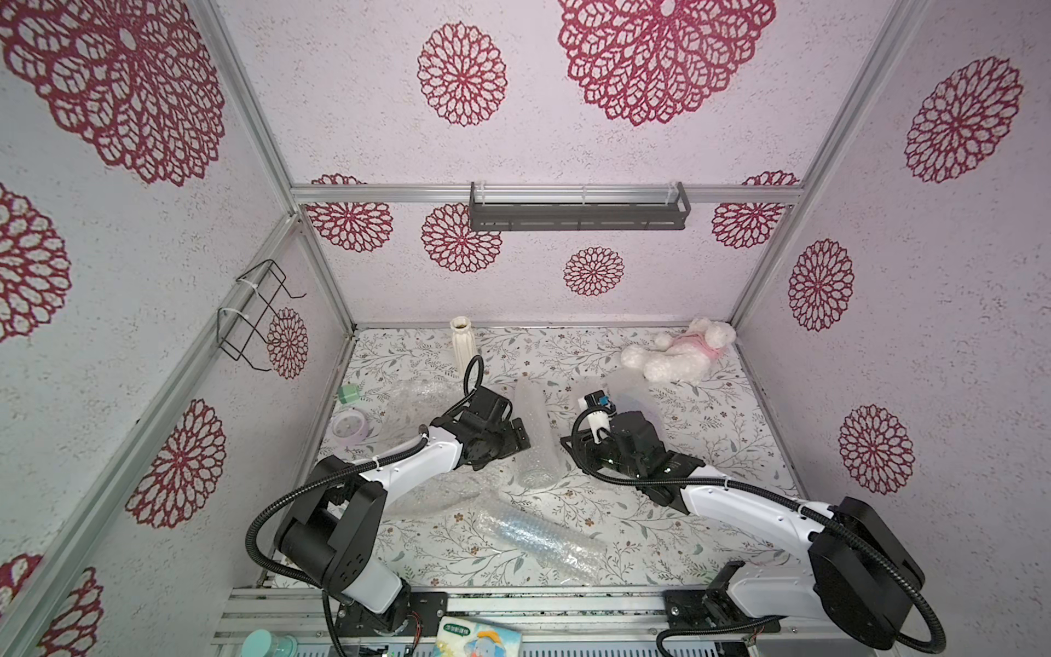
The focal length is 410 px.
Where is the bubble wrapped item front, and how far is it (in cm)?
(576, 559), 77.9 cm
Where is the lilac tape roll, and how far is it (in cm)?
(351, 428), 98.4 cm
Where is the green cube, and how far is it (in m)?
(348, 394), 1.065 m
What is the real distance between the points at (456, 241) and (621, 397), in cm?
58.4
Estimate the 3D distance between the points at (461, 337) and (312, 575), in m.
0.632
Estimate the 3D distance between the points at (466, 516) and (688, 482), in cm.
48.5
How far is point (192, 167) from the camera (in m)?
0.687
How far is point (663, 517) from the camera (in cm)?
87.6
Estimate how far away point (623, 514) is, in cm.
87.7
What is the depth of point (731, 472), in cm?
93.9
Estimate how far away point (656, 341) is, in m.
1.172
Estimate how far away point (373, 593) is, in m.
0.588
